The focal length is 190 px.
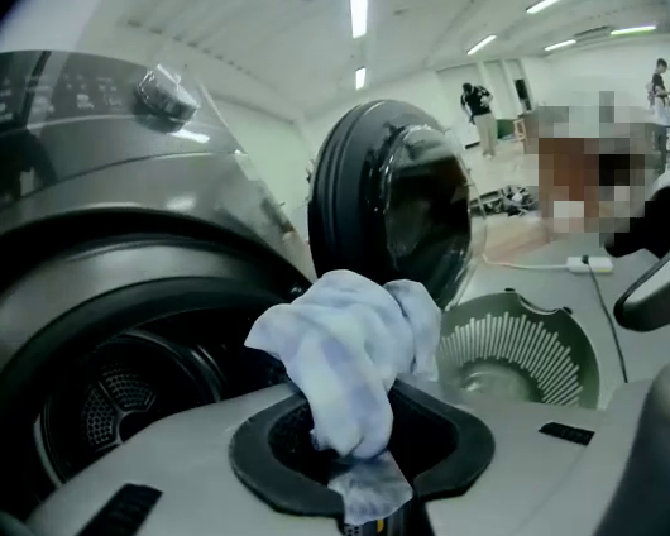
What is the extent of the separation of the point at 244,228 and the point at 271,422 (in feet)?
0.511

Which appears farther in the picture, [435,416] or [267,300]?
[267,300]

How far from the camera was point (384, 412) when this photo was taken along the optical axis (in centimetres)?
7.0

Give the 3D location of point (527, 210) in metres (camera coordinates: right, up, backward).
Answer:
(1.678, 0.549, -1.181)

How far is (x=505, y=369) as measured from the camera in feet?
1.239

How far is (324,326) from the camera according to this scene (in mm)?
85

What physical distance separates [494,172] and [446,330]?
326.7 cm

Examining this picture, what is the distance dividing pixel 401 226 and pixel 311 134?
5645 millimetres

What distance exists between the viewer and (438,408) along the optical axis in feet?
0.191

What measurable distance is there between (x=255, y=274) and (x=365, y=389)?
0.476ft

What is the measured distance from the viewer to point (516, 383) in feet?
1.092

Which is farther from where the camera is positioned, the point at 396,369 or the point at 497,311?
the point at 497,311

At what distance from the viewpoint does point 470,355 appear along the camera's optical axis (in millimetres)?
425

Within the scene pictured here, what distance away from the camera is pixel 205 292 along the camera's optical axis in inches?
4.92

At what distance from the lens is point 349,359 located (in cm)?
7.7

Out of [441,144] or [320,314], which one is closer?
[320,314]

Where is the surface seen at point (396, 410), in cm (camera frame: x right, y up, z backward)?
(2.8, -6.8, -7.4)
